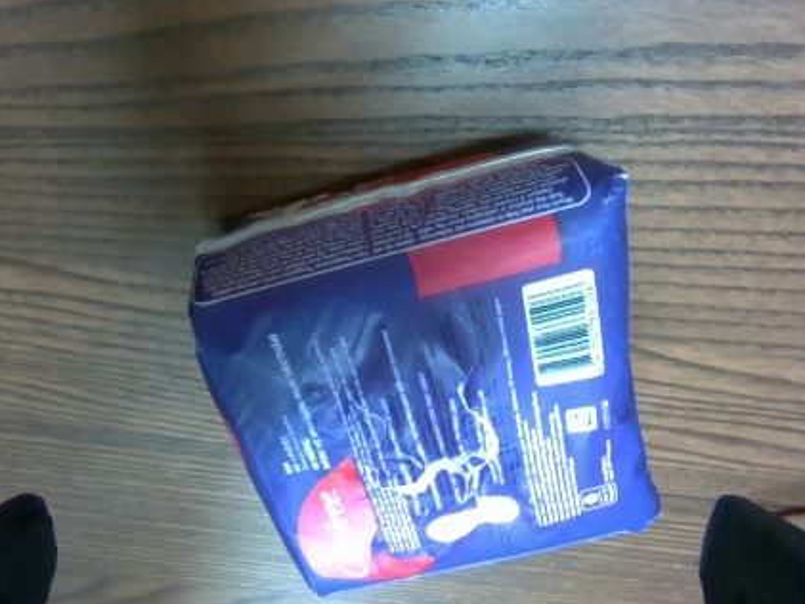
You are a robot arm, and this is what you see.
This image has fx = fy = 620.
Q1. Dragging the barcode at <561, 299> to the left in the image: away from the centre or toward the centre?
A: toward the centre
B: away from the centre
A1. A: toward the centre

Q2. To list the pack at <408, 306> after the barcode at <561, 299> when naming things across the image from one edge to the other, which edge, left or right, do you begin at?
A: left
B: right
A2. B: right

